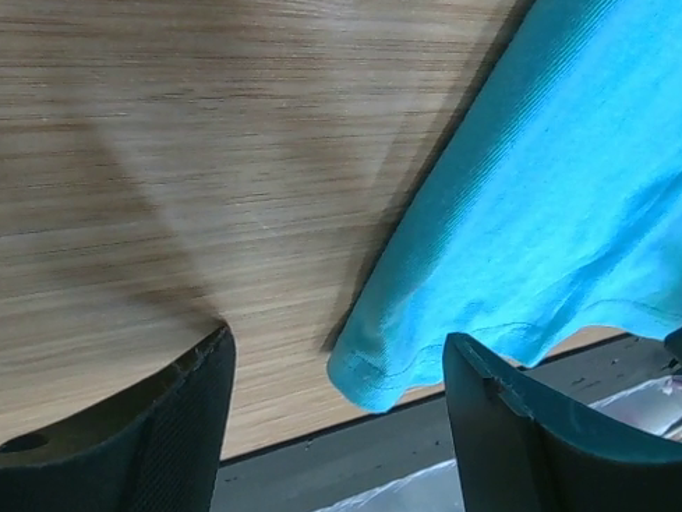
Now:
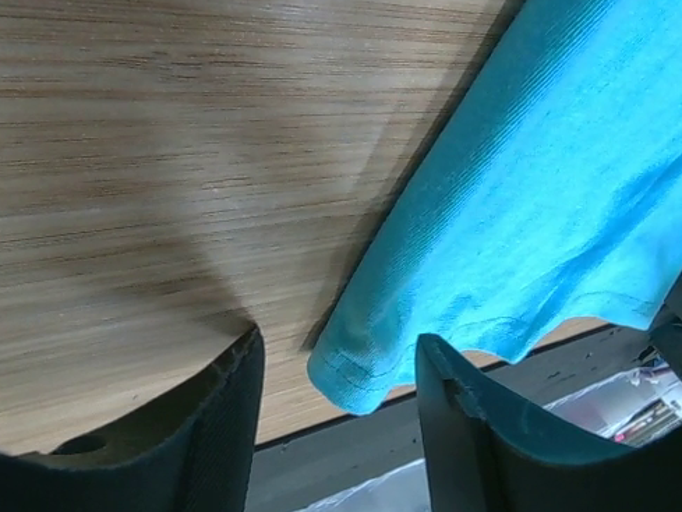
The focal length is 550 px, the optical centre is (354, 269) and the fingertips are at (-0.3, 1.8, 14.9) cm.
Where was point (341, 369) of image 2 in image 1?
[357, 369]
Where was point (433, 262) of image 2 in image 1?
[443, 269]
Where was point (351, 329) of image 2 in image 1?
[366, 331]
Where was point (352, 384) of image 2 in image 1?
[367, 383]
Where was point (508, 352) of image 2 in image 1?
[524, 356]
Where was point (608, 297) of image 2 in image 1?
[624, 305]
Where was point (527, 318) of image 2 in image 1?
[542, 324]
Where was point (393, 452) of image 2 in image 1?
[416, 454]
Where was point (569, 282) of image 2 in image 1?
[583, 289]
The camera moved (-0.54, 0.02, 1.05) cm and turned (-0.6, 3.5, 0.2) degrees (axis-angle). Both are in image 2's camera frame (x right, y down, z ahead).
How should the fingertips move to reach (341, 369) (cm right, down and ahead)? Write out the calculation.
Match in image 1: (357, 369)
Lens distortion: small
With the camera's turn undone = (357, 369) rotated by (0.6, -3.5, -0.2) degrees = (324, 363)
Shift in x = 324 - 341 = -17 px
Pixels from centre = 324 - 354 = -30 px
Depth = (focal length · move right - pixels from centre · move ahead) / shift = (550 · (-0.54) - (-30) · 1.05) / (-17) = (-297 - (-31.5)) / (-17) = -265.5 / (-17) = 15.6 cm
Right of the camera = (x - centre x) · depth / focal length = (341 - 354) · 15.6 / 550 = -0.4 cm
Down from the camera = (y - centre y) · depth / focal length = (369 - 269) · 15.6 / 550 = 2.8 cm
From the fingertips = (right, down, depth) - fingertips = (-0.4, 2.8, 15.6) - (-0.3, 1.8, 14.9) = (-0.1, 1.0, 0.7) cm
If I closed now, would that point be between the fingertips? maybe
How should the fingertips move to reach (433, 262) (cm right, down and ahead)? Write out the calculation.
Match in image 1: (443, 269)
Lens distortion: small
With the camera's turn undone = (443, 269) rotated by (0.6, -3.5, -0.2) degrees = (409, 263)
Shift in x = 409 - 433 = -24 px
Pixels from centre = 409 - 354 = 55 px
Depth = (focal length · move right - pixels from centre · move ahead) / shift = (550 · (-0.54) - 55 · 1.05) / (-24) = (-297 - 57.75) / (-24) = -354.75 / (-24) = 14.8 cm
Right of the camera = (x - centre x) · depth / focal length = (433 - 354) · 14.8 / 550 = 2.1 cm
Down from the camera = (y - centre y) · depth / focal length = (262 - 269) · 14.8 / 550 = -0.2 cm
From the fingertips = (right, down, depth) - fingertips = (2.1, -0.2, 14.8) - (-0.3, 1.8, 14.9) = (2.4, -2.0, -0.1) cm
If I closed now, would that point be between the fingertips? maybe
